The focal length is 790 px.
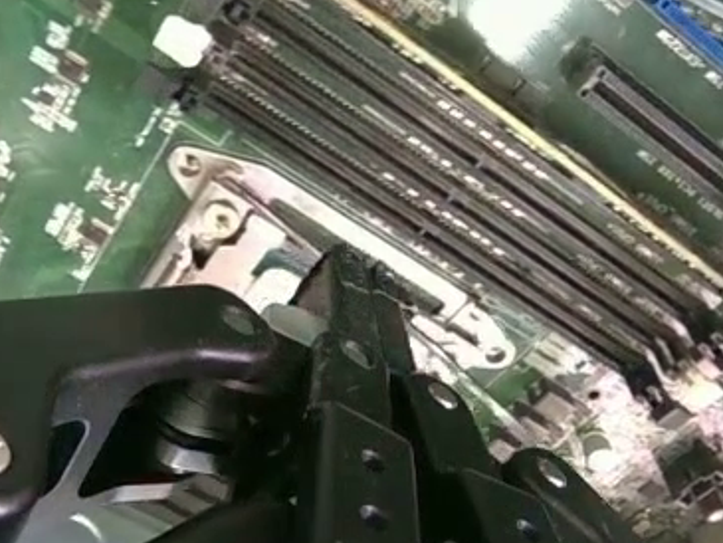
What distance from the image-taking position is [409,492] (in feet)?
0.288

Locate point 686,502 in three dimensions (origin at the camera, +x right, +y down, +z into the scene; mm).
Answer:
(93, 66, 227)

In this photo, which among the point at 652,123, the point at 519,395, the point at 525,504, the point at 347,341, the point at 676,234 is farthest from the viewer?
the point at 519,395

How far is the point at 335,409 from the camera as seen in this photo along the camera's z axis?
3.79 inches

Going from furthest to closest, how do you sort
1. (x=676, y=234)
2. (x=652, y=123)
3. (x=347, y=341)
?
(x=676, y=234), (x=652, y=123), (x=347, y=341)

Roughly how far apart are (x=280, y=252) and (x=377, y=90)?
0.148ft

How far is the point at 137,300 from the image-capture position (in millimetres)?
101

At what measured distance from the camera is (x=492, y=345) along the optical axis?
21.0cm

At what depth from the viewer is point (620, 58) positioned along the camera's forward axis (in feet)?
0.573

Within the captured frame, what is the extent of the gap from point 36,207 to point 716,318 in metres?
0.170

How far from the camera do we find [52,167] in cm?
18.4

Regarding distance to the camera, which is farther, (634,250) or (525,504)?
(634,250)

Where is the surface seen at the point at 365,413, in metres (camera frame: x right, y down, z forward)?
(0.000, 0.019, 0.104)

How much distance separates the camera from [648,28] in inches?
6.75

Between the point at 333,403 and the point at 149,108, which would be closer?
the point at 333,403

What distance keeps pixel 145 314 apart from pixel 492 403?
0.464ft

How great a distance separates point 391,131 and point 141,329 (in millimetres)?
99

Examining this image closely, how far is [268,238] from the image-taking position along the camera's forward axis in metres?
0.186

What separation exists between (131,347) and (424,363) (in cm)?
12.4

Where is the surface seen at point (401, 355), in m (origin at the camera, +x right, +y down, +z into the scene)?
(0.007, 0.014, 0.134)

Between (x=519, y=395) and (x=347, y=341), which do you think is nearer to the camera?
(x=347, y=341)

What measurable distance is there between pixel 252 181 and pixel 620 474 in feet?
0.463

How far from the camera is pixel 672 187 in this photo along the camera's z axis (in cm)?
18.9
